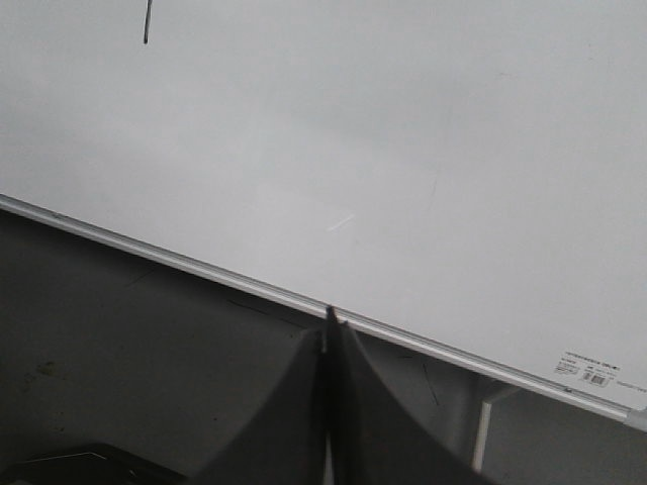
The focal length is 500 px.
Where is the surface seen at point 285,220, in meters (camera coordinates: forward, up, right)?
(0.450, 0.009, -0.032)

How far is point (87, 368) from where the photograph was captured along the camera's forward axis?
1126 mm

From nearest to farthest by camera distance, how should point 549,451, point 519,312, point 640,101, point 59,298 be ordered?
point 640,101, point 519,312, point 549,451, point 59,298

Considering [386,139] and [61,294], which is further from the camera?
[61,294]

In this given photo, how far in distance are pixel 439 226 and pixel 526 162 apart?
8.3 cm

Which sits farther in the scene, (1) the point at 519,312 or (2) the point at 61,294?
(2) the point at 61,294

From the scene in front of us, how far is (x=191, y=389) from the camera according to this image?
1116 mm

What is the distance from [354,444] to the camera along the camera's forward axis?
0.070 metres

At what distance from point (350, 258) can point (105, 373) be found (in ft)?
2.926

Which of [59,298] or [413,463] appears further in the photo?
[59,298]

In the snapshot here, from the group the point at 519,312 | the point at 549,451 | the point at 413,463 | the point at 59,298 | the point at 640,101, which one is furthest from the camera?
the point at 59,298

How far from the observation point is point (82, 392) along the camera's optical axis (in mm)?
1101

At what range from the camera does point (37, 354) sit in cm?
113.5

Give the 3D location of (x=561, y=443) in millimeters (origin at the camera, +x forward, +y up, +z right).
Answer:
(1067, -450, 512)

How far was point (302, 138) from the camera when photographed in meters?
0.408

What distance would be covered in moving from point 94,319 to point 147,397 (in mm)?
228

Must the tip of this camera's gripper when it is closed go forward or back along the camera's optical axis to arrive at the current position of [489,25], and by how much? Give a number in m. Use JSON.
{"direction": "forward", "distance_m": 0.217}

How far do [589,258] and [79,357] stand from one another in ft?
3.587

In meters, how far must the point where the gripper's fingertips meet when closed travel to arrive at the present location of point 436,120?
0.293

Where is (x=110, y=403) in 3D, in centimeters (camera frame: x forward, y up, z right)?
(109.3, -37.6, -45.7)

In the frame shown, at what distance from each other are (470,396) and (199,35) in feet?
3.314

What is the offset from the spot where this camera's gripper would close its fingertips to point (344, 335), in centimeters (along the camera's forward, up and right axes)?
(-0.9, 0.9, 0.2)

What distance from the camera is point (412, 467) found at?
6.3 centimetres

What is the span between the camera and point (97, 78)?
43.1 centimetres

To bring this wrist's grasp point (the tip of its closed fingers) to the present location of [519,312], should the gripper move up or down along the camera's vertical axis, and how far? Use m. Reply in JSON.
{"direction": "down", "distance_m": 0.038}

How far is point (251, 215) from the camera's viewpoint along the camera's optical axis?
45.7 centimetres

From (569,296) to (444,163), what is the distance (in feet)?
0.504
